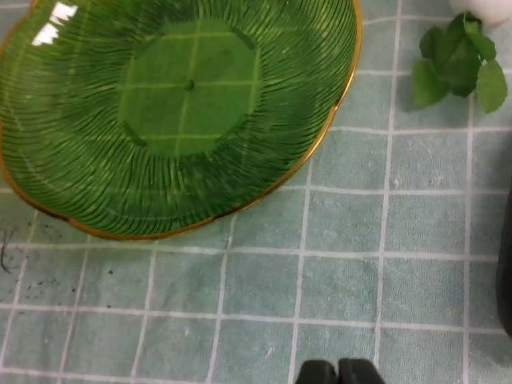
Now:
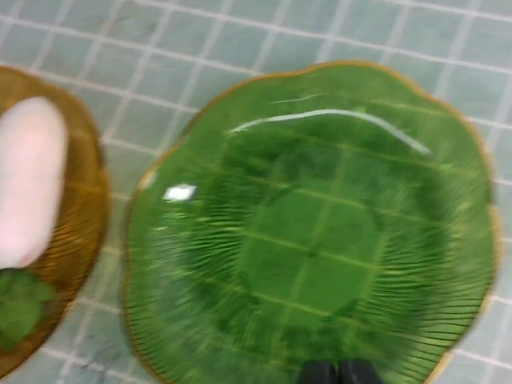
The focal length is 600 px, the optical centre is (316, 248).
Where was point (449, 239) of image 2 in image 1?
[319, 37]
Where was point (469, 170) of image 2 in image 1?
out of view
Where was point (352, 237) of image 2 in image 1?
[222, 63]
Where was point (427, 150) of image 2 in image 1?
out of view
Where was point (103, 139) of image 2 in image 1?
out of view
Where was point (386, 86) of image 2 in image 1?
out of view
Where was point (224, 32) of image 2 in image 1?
out of view
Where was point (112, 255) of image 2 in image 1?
out of view
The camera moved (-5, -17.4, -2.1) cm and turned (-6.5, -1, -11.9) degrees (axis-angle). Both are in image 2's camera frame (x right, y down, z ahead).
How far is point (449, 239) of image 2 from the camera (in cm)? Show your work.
Same point in image 1: (319, 37)
Lens distortion: small
Corrected for the turn = (319, 37) rotated by (6.5, 1, 11.9) degrees = (383, -36)
Disparity in y = -36 - 239 = -275 px
Pixels from centre = -36 - 248 = -284 px
Depth = (focal length * move down - pixels from centre * move ahead) / disparity = (600 * (-17.4) - (-284) * (-2.1)) / (-275) = (-10440 - 596.4) / (-275) = -11036.4 / (-275) = 40.1 cm
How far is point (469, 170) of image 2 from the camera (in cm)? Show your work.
Same point in image 1: out of view, so can't triangulate
Depth by eye ≈ 38.0 cm
